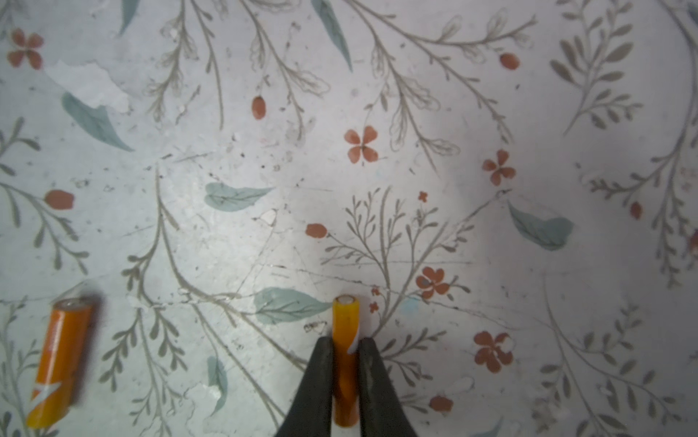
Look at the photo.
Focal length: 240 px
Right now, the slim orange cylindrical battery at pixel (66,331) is 4.0 in from the gripper tips.
